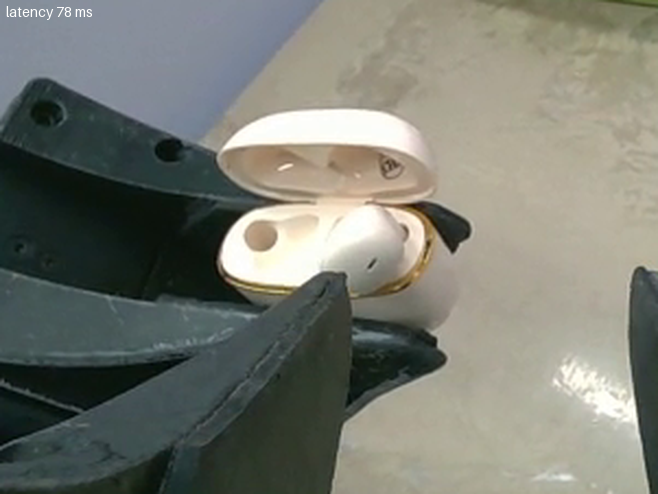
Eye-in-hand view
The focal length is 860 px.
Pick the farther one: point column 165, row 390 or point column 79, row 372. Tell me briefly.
Farther: point column 79, row 372
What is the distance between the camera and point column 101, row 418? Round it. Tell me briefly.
It's roughly 9 centimeters from the lens.
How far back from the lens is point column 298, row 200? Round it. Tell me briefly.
It's 21 centimeters away.
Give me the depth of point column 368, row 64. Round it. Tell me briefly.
75 centimeters from the camera.
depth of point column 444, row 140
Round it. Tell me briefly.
I'd estimate 65 centimeters.
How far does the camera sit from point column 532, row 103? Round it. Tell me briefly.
Looks like 62 centimeters.
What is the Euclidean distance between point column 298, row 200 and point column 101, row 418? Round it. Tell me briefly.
They're about 12 centimeters apart.
